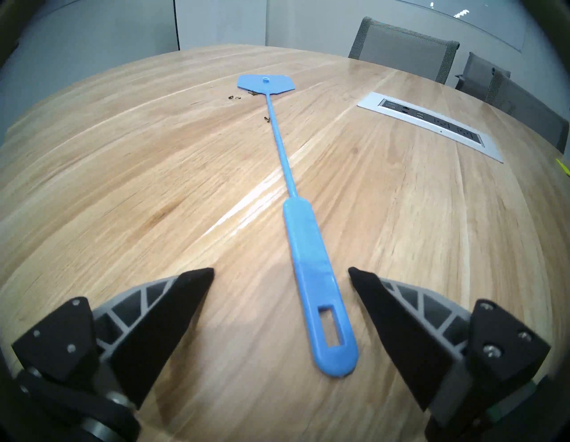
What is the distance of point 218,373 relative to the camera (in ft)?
0.286

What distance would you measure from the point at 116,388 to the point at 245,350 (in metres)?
0.058

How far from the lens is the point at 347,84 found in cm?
44.0

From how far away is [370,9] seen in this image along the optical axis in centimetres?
179.7

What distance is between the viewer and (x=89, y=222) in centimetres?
13.9

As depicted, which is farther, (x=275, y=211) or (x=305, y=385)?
(x=275, y=211)

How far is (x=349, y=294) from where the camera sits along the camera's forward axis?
11.8 centimetres

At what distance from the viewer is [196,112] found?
11.07 inches

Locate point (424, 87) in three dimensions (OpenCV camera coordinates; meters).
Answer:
(0.401, -0.360, 0.539)

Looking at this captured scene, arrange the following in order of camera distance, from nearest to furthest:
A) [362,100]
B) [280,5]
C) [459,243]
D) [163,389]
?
[163,389], [459,243], [362,100], [280,5]

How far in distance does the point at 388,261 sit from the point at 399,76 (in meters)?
0.722

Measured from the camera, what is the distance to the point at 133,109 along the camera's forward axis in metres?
0.288

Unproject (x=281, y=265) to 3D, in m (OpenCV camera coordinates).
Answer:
(-0.001, 0.030, 0.128)

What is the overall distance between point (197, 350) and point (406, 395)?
0.100m

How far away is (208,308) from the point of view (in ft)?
0.351

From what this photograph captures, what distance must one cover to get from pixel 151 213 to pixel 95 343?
0.387ft

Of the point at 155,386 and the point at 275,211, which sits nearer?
the point at 155,386

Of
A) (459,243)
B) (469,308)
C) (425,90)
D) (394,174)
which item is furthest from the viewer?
(425,90)

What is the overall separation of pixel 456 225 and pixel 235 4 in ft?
8.937

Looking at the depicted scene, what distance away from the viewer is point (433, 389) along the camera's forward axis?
0.051 meters

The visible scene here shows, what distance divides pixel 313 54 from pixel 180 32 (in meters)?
1.599

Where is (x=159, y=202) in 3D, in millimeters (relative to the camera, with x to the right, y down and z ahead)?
(-93, -10, 158)

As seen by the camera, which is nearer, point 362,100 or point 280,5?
point 362,100
